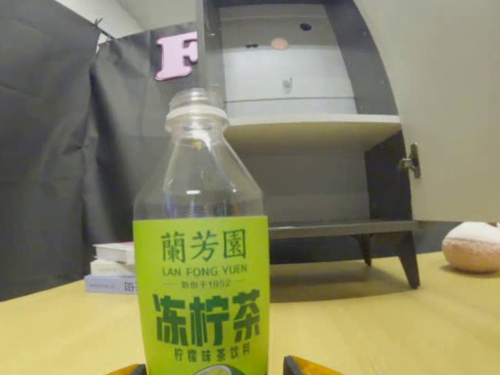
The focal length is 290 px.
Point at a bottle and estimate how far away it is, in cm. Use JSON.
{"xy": [201, 291], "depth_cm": 10.9}
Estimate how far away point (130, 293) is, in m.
0.559
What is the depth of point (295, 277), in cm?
62.6
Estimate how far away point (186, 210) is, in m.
0.115
